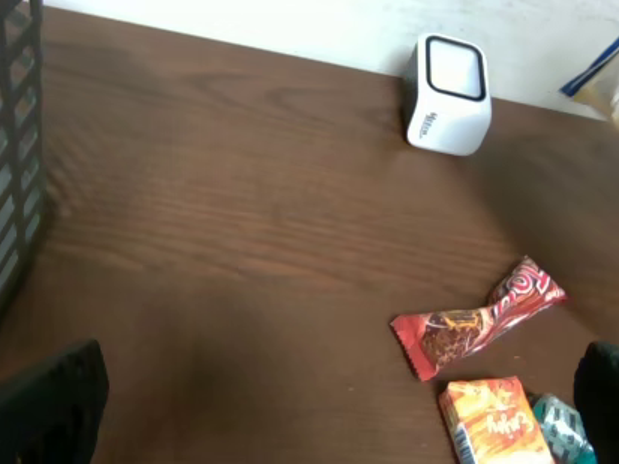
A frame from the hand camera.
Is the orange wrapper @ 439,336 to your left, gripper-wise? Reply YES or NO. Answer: NO.
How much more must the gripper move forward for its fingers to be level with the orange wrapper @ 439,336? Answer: Still 20.3 cm.
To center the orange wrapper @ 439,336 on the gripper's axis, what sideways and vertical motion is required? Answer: Move 7.5 cm right and 17.6 cm down.
